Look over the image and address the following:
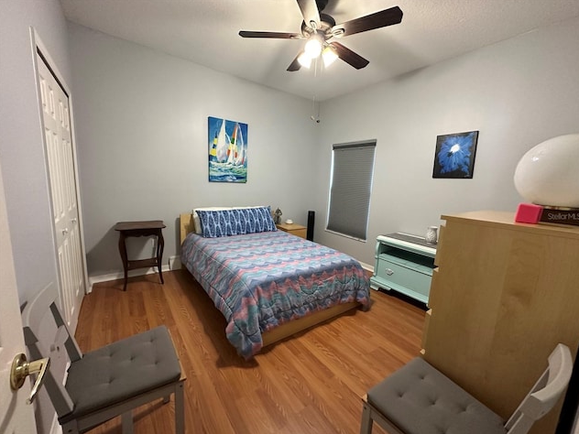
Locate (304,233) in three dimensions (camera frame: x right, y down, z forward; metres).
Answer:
(0.25, 0.26, 3.91)

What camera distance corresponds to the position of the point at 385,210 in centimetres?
338

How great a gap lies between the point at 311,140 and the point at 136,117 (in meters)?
2.69

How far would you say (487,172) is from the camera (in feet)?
8.00

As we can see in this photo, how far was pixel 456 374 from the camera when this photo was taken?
110cm

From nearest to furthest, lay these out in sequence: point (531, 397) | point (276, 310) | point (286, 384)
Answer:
point (531, 397)
point (286, 384)
point (276, 310)

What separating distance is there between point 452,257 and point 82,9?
11.4 ft

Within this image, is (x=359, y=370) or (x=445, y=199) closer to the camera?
(x=359, y=370)

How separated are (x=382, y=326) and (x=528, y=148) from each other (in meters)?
2.11

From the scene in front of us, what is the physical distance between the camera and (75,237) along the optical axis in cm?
228

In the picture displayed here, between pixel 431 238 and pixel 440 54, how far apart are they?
6.55 ft

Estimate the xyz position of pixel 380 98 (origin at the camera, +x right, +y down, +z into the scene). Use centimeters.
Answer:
(127, -165, 333)

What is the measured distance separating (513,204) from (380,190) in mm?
1434

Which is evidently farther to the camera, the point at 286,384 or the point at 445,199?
the point at 445,199

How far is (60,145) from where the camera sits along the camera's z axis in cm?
189

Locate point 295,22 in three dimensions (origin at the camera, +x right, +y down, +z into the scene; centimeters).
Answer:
(5, -177, 217)

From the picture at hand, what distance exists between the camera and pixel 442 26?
2.11 m

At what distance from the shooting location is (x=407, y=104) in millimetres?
3055

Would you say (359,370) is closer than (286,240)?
Yes

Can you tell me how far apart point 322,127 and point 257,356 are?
3.69 meters

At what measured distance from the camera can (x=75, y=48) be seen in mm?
2428

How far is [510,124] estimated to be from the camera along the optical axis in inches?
89.8

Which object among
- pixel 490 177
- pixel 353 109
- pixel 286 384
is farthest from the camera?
pixel 353 109
